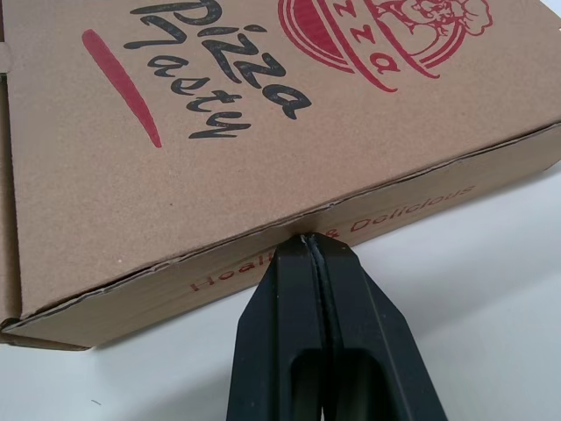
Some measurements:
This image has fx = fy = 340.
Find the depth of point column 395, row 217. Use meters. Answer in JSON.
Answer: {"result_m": 0.118}
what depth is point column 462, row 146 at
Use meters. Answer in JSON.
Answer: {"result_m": 0.094}
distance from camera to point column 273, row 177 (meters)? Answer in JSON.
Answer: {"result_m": 0.087}
